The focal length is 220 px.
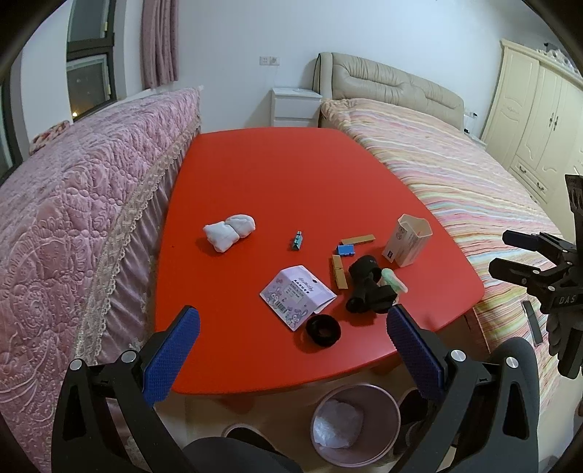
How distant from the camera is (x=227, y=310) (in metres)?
0.248

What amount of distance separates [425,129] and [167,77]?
80.72 inches

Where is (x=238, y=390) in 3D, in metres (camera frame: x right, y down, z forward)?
(-0.056, 0.144, 0.187)

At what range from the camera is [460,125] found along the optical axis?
5.372 ft

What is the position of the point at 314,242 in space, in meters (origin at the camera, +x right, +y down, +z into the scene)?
(0.031, -0.006, 0.337)

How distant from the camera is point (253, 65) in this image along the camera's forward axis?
4.577 feet

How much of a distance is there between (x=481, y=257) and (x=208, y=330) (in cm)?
63.2

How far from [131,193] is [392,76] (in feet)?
6.867

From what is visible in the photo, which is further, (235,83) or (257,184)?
(235,83)

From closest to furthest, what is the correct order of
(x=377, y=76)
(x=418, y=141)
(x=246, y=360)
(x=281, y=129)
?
(x=246, y=360) → (x=281, y=129) → (x=418, y=141) → (x=377, y=76)

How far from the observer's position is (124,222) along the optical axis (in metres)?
0.263

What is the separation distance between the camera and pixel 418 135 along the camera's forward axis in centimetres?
115.7

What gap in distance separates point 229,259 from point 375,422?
21.77 inches

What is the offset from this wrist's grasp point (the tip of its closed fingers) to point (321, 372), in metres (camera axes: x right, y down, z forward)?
(0.030, 0.098, 0.078)

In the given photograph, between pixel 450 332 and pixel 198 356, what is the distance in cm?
63.4

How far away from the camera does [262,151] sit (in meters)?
0.551

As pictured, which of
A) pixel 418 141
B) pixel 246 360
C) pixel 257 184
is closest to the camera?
pixel 246 360

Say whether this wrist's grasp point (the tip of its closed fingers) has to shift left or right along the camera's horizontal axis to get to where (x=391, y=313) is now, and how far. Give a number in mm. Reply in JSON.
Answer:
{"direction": "right", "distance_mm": 50}

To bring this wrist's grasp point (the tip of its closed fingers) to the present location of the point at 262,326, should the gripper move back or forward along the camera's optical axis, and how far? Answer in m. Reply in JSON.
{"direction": "forward", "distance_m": 0.109}

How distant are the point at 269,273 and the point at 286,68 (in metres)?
1.937

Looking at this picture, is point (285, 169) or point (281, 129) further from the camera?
point (281, 129)

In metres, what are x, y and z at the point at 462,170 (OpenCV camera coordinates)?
(0.870, -0.395, 0.869)

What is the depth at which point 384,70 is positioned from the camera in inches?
53.62

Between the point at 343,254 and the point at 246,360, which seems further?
the point at 343,254

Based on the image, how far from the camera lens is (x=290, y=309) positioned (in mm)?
248

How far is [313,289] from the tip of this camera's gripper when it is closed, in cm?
13.3

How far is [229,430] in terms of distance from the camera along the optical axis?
0.448 meters
